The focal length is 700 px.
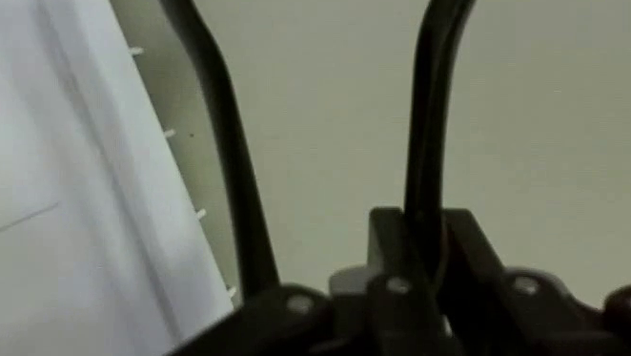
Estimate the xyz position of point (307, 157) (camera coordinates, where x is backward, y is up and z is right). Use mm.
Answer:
(-266, 8, -3)

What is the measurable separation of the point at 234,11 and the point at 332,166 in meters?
0.069

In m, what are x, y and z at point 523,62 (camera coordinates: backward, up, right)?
(-0.232, 0.038, 0.068)

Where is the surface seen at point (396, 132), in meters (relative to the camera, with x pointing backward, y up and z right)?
(-0.253, 0.016, 0.029)

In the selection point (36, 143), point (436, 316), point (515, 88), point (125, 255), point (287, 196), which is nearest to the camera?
point (436, 316)

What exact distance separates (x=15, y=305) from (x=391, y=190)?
0.137 metres

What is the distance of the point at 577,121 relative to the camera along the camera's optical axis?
9.09 inches

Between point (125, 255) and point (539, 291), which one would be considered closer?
point (539, 291)

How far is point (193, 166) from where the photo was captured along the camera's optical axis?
0.281 metres

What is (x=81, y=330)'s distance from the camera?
0.189 metres

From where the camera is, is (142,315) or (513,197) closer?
(142,315)

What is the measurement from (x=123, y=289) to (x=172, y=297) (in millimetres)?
23

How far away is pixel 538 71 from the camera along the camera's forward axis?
23.1cm

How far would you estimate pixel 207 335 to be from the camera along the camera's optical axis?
0.111 meters

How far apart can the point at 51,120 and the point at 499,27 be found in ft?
0.474

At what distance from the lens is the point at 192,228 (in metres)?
0.252

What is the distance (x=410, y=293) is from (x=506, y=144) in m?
0.128

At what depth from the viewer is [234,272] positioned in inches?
11.20

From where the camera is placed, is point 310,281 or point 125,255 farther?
point 310,281

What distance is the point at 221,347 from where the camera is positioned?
107 mm

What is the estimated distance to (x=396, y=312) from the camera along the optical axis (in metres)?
0.119

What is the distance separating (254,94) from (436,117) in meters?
0.126

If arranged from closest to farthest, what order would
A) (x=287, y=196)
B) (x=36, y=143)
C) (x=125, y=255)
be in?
(x=36, y=143) → (x=125, y=255) → (x=287, y=196)
